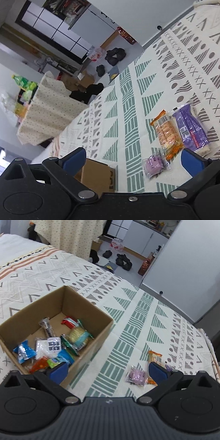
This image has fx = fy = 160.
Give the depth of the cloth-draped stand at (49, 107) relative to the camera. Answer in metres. 1.02 m
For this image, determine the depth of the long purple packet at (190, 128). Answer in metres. 0.25 m
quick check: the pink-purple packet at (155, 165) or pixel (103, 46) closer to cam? the pink-purple packet at (155, 165)
